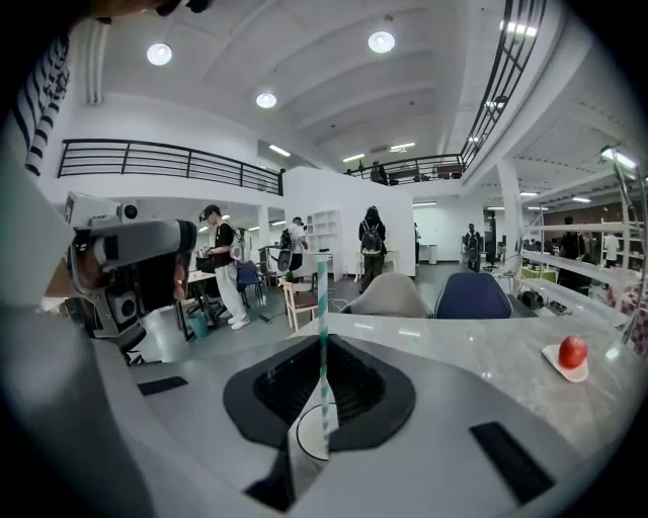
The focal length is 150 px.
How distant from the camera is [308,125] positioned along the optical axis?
4.697 meters

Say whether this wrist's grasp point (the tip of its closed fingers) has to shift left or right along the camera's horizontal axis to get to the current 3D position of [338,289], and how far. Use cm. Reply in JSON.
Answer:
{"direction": "right", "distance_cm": 29.3}

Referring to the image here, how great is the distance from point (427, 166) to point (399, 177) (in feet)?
3.883

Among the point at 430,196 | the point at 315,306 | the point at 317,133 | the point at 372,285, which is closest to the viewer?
the point at 372,285

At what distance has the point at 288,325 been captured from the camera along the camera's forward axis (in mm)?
1785

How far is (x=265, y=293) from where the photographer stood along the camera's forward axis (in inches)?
121.62

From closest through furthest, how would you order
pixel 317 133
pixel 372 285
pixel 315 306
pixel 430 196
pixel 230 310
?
1. pixel 372 285
2. pixel 315 306
3. pixel 230 310
4. pixel 430 196
5. pixel 317 133

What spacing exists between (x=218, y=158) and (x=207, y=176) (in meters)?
0.583

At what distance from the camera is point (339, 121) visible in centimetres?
448.4

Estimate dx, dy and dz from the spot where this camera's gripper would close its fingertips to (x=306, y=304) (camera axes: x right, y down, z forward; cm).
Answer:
(-17.6, 37.9, 136.6)

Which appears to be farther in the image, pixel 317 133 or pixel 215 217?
pixel 317 133

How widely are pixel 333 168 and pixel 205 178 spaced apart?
236.48 inches

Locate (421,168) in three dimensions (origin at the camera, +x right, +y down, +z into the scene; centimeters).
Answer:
(308.3, -293.6, 393.7)

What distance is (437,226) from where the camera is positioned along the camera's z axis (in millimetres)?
4394

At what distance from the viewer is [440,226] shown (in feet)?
14.266

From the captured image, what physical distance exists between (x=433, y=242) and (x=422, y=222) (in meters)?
0.793

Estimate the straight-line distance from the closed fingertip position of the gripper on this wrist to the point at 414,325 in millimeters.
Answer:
501

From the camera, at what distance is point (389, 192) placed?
310.5 centimetres

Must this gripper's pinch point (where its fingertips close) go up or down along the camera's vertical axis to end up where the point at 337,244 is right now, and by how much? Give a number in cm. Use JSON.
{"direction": "up", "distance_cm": 47.6}

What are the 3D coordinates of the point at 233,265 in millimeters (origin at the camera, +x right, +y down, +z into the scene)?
(-1083, 60, 1650)

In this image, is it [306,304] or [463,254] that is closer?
[306,304]

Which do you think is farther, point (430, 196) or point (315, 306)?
point (430, 196)

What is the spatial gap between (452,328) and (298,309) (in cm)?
123.5

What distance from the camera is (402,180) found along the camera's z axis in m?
4.446

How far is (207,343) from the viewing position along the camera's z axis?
4.427 ft

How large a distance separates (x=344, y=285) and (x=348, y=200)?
2061 millimetres

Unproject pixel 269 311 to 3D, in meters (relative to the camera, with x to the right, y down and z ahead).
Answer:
(-0.859, 0.793, 2.246)
